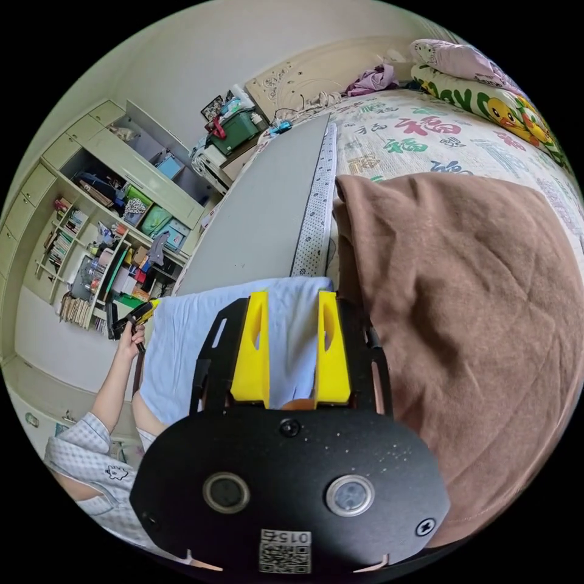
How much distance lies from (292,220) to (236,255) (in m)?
0.178

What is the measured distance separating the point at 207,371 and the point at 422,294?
167 millimetres

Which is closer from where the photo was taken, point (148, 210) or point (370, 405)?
point (370, 405)

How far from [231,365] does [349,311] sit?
71 mm

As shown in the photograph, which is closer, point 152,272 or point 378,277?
point 378,277

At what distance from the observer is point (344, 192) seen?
16.0 centimetres

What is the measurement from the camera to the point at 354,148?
38.3cm

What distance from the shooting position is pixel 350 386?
6.1 centimetres

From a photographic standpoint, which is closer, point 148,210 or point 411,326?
point 411,326

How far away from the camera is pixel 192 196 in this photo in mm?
2375

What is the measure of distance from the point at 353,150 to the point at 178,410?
829mm

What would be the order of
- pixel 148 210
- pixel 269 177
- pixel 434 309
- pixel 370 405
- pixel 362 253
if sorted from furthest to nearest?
pixel 148 210 > pixel 269 177 > pixel 362 253 > pixel 434 309 > pixel 370 405

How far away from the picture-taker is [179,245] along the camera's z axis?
220.6 cm

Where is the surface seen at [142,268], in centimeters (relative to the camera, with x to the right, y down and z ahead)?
(-197.6, -36.6, 171.2)

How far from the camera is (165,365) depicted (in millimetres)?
372

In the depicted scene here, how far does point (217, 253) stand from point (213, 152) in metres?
1.990

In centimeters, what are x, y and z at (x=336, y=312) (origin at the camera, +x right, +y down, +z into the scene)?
(2.5, 0.9, 9.6)

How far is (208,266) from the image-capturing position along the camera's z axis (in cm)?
51.5

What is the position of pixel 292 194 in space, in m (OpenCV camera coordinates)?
(0.001, -0.276, 0.419)

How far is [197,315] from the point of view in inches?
13.67

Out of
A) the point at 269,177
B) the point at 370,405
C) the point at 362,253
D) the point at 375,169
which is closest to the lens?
the point at 370,405

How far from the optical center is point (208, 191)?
8.346 feet

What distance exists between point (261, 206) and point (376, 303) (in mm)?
478
